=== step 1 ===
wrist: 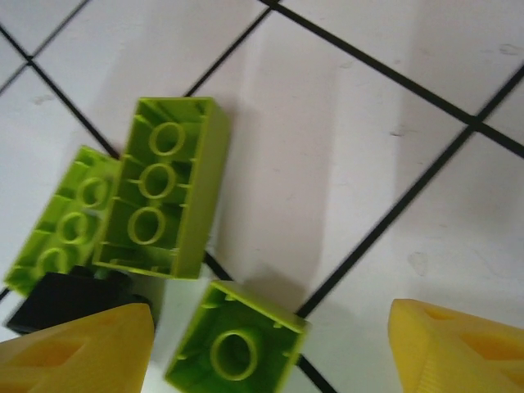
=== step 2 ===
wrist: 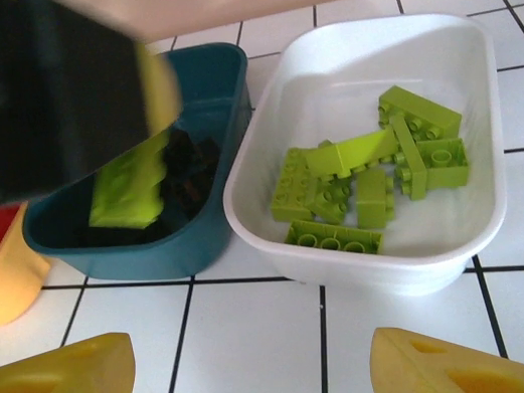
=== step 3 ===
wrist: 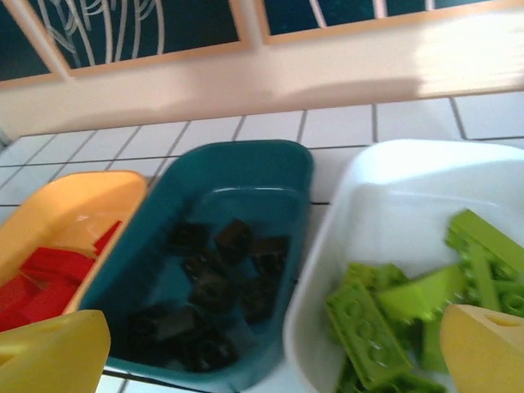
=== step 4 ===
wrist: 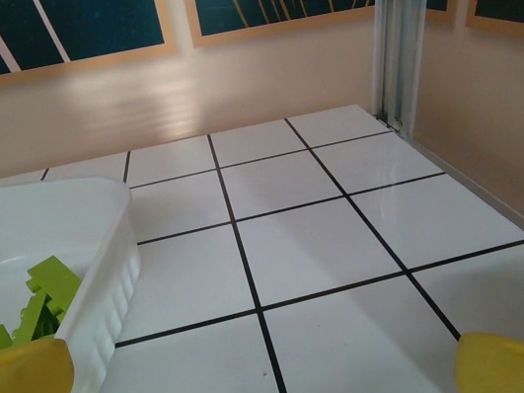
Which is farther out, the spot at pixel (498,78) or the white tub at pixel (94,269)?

The spot at pixel (498,78).

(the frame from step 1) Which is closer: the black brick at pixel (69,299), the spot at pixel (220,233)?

The black brick at pixel (69,299).

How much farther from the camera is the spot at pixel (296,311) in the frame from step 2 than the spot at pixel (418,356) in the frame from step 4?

7 centimetres.

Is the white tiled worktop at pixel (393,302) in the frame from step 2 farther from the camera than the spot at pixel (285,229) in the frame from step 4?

No.

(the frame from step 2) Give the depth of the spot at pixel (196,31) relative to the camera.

58 centimetres.

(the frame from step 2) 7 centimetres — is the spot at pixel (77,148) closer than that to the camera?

No.

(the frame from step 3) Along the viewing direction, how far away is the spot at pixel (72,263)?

34 centimetres.

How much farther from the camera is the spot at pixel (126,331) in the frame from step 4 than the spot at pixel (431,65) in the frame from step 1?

12 centimetres.

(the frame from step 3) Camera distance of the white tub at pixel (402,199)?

34 centimetres.

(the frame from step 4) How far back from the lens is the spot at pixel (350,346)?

21 centimetres.

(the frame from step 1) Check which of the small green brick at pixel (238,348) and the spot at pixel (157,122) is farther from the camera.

The spot at pixel (157,122).

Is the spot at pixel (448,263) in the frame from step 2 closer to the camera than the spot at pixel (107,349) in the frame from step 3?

No.

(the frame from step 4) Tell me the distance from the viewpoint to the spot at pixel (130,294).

25 centimetres.

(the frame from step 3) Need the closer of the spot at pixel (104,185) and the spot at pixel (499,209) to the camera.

The spot at pixel (499,209).

